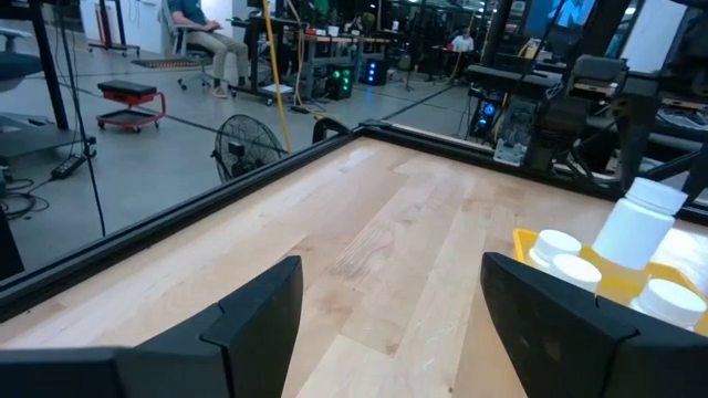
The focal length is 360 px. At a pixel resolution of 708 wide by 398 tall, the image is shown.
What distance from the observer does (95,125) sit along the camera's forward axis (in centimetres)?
273.7

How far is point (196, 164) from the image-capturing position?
2.376 metres

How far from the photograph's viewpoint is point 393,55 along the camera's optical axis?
4.763m

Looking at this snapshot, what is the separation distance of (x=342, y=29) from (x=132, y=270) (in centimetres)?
448.6

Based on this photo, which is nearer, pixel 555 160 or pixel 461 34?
pixel 555 160

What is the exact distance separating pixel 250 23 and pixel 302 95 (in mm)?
894

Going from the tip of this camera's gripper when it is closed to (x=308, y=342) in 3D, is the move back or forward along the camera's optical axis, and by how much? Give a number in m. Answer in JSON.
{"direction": "forward", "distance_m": 0.169}

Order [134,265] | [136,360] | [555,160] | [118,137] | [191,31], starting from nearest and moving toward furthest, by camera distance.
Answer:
1. [136,360]
2. [134,265]
3. [555,160]
4. [118,137]
5. [191,31]

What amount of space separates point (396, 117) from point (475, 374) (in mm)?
3557

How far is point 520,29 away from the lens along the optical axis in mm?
1118

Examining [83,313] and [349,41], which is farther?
[349,41]

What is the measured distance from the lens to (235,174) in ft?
6.016

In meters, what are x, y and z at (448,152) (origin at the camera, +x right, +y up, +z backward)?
(0.190, 0.105, -0.743)

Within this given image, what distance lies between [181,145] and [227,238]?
2.558 meters

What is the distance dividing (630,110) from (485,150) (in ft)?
1.588

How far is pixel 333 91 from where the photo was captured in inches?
170.02

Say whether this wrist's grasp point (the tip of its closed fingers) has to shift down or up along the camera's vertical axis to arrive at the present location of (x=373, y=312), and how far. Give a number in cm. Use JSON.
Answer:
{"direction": "down", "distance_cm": 7.8}

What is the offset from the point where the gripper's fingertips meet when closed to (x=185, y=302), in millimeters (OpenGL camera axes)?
(-153, -64, -187)

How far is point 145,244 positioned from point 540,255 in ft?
1.227

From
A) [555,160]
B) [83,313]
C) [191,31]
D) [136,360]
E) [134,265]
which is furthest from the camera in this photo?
[191,31]

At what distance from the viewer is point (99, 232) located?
5.171 ft

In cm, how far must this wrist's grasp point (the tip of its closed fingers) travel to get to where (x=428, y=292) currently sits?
26.1

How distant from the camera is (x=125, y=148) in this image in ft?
8.013

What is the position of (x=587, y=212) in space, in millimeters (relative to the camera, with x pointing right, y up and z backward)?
(382, -17, -588)

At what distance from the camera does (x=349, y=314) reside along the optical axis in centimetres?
31.2

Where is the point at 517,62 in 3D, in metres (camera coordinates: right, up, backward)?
(0.563, 0.493, -1.250)

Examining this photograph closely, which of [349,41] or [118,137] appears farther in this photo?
[349,41]
